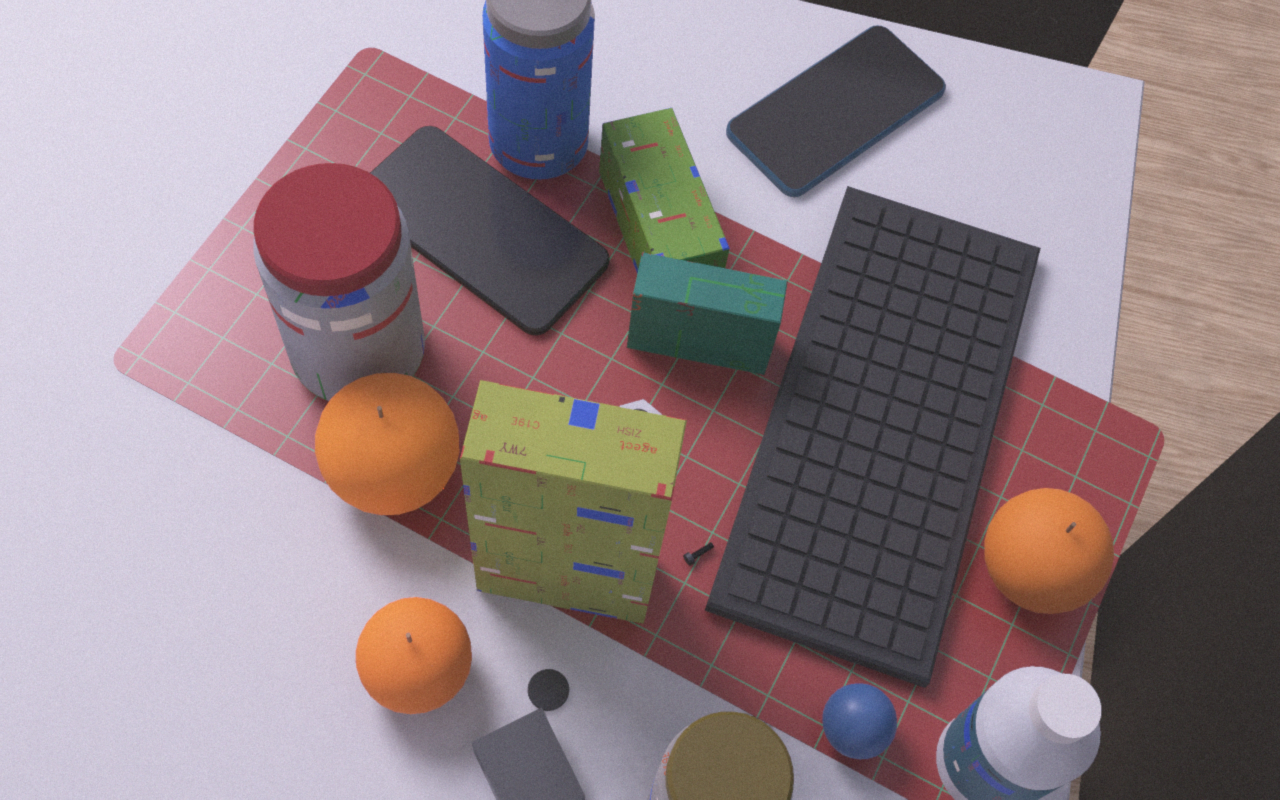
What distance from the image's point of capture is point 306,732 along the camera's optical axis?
29.94 inches

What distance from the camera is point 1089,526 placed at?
77.2 cm

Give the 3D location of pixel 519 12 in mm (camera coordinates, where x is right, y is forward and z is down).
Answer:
(-68, 797, -218)

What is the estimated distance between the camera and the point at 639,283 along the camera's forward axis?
81.5cm

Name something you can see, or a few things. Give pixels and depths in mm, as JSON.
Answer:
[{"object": "ball", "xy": [859, 721], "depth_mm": 742}]

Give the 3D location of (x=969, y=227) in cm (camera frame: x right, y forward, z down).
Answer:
(21.2, 91.0, -11.1)

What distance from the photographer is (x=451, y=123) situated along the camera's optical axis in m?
0.936

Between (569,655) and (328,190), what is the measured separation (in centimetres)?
28.4

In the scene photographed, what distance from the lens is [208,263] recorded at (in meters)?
0.879

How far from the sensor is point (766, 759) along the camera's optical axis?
63.9 cm

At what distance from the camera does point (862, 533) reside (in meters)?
0.811

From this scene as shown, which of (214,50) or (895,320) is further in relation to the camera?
(214,50)

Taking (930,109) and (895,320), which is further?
(930,109)

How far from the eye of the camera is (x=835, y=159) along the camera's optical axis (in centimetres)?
93.5

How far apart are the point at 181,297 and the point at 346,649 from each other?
0.815 feet

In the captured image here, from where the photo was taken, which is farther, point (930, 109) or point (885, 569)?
point (930, 109)

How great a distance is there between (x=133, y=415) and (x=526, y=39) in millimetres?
318

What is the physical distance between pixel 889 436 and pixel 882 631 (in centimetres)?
12.0
